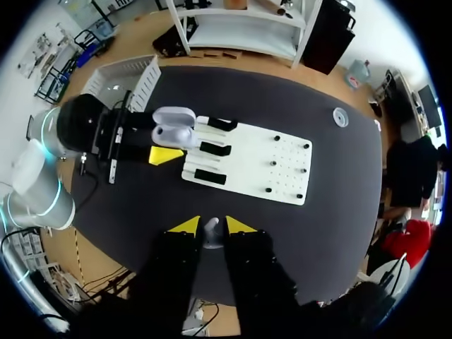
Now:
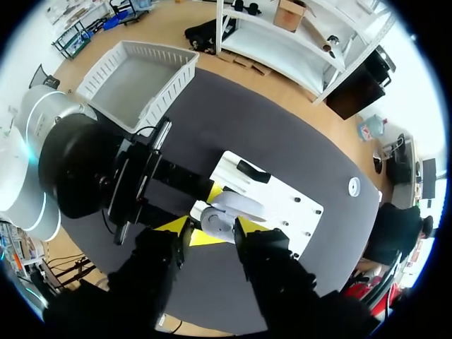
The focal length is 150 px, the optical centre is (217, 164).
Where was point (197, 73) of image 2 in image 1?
[163, 70]
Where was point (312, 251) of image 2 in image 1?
[317, 188]
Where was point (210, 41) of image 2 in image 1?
[178, 44]
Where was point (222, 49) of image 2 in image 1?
[191, 48]
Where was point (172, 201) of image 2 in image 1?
[166, 171]
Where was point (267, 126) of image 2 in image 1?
[229, 87]
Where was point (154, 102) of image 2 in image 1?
[132, 100]
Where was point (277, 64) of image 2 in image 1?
[245, 44]
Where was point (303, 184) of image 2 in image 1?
[282, 125]
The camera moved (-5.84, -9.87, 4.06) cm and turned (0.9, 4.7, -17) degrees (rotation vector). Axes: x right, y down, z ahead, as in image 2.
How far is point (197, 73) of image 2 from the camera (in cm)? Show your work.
In image 1: (163, 70)
Lens distortion: too large to triangulate
Estimated depth ≈ 35.8 cm
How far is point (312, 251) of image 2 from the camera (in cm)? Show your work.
In image 1: (317, 188)
Lens distortion: too large to triangulate
Estimated depth ≈ 29.1 cm
